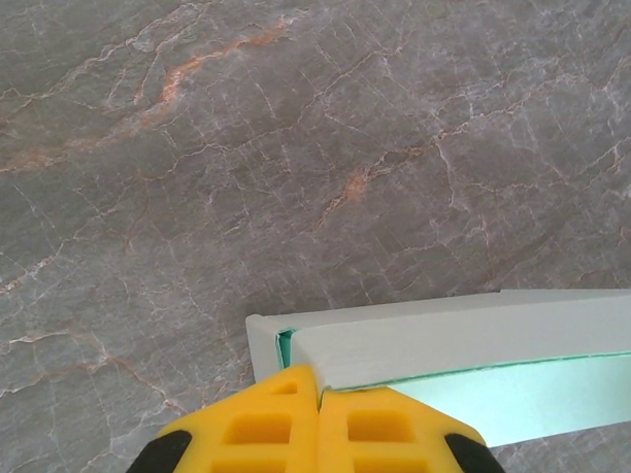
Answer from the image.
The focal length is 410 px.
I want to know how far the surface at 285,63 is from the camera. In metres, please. 0.232 m
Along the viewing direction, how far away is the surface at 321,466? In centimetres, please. 5.6 cm
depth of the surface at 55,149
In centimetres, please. 19.6 cm
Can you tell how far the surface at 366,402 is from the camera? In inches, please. 2.9 in
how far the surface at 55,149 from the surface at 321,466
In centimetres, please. 20.5 cm
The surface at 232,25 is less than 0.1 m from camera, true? No
